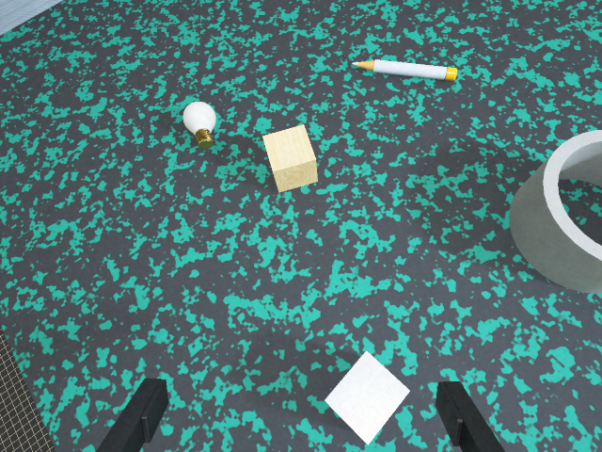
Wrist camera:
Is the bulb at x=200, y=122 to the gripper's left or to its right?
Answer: Left.
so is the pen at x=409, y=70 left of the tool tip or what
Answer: Nope.
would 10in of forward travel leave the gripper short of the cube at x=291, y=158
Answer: Nope.
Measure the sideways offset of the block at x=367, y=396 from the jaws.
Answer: Right 3.4cm.
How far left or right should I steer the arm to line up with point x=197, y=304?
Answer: Left 7.3cm.
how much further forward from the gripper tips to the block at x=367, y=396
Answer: 4.9cm.
